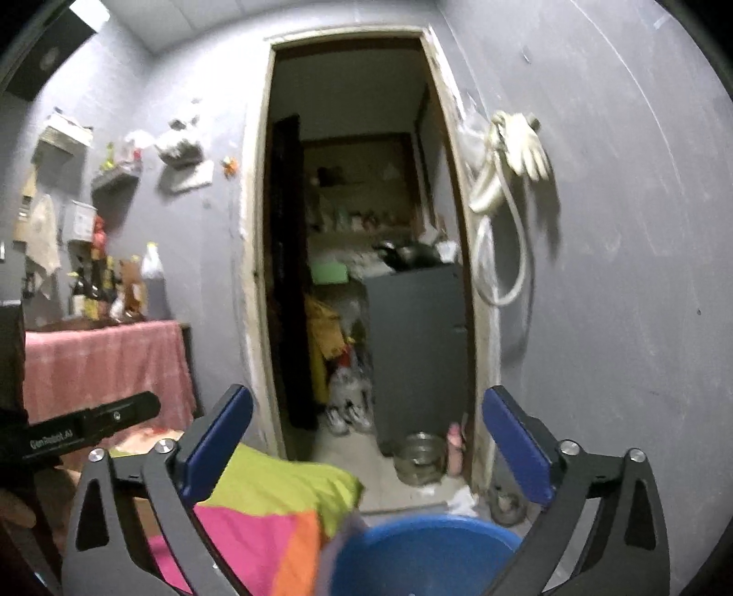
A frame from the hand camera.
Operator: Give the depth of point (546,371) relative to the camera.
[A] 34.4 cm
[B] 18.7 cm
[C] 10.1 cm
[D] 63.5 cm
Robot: [D]
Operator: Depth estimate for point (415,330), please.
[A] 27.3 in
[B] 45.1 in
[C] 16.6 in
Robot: [B]
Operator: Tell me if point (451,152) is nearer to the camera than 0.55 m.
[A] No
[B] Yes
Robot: [A]
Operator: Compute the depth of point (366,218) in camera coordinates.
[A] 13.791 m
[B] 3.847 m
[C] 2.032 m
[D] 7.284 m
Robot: [C]
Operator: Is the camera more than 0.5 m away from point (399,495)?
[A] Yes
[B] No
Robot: [A]
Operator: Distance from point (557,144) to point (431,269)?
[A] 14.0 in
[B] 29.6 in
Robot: [B]
